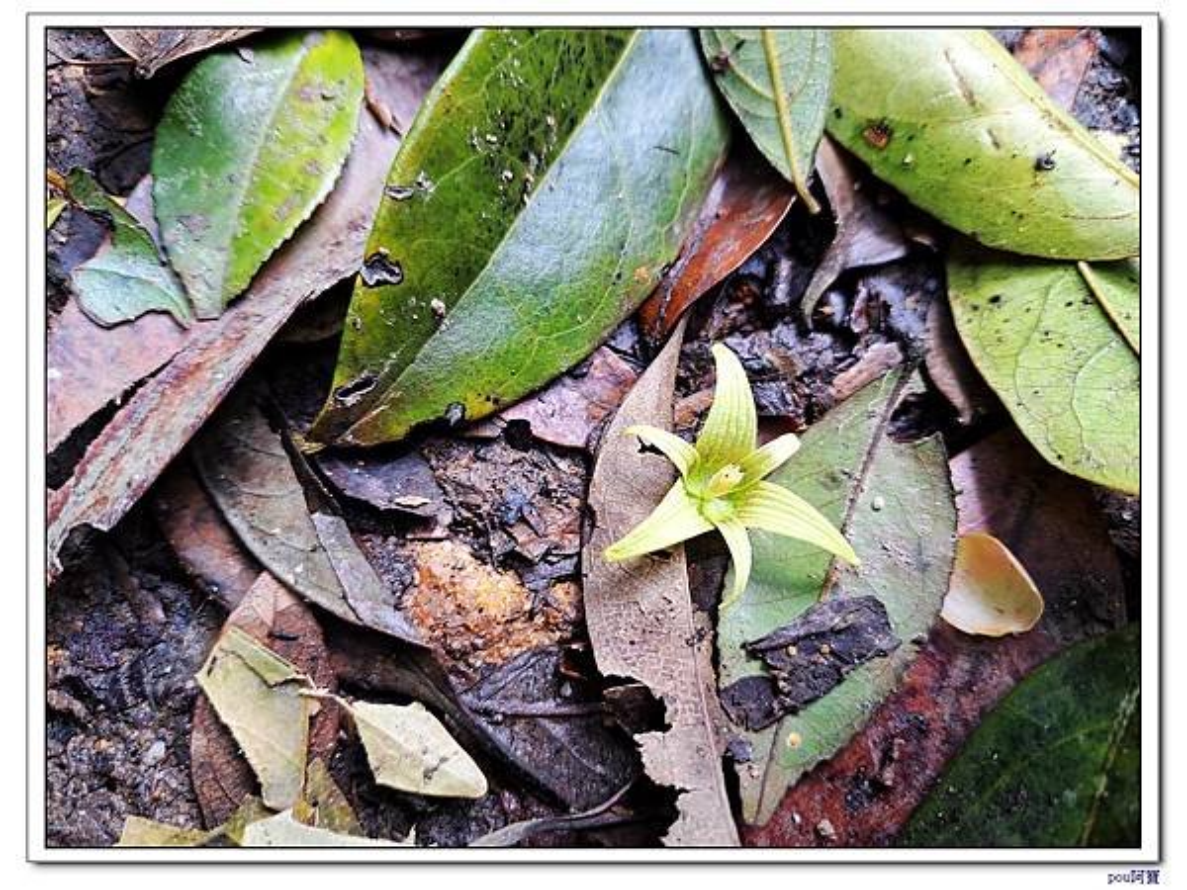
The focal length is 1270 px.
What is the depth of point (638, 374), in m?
0.176
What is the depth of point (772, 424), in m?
0.177
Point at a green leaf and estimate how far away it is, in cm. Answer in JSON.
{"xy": [806, 574], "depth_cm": 17.0}
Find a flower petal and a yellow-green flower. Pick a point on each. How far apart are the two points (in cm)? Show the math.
Flower petal: pixel (729, 414), depth ≈ 16.7 cm
Yellow-green flower: pixel (727, 485), depth ≈ 16.8 cm
Offset across the image ≈ 0.9 cm
Depth offset = 16.8 - 16.7 = 0.1 cm
Distance = √(offset across the image² + depth offset²) = √(0.9² + 0.1²) = 0.9 cm
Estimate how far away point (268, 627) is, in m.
0.166
